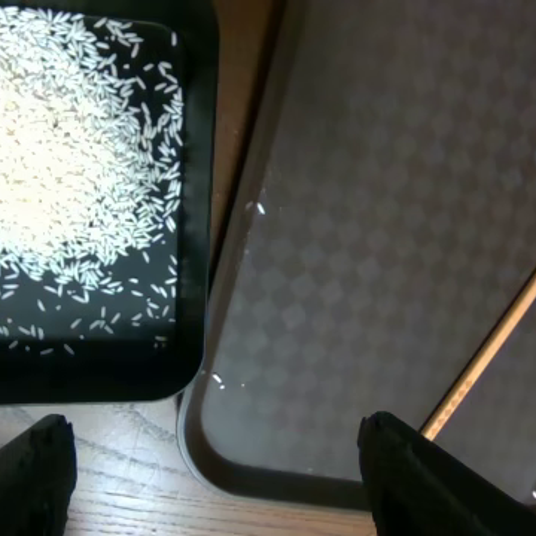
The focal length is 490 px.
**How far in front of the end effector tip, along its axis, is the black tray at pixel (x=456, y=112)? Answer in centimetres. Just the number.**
20.6

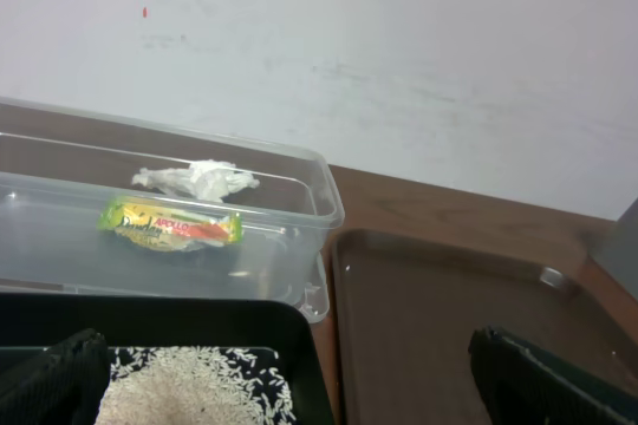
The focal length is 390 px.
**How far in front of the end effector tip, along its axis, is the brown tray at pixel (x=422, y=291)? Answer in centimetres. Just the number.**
24.5

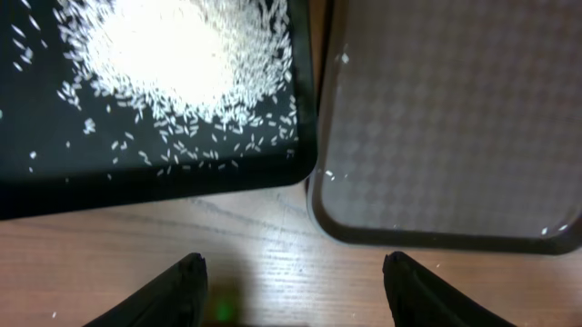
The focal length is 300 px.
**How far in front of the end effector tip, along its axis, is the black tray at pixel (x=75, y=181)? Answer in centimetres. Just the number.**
13.5

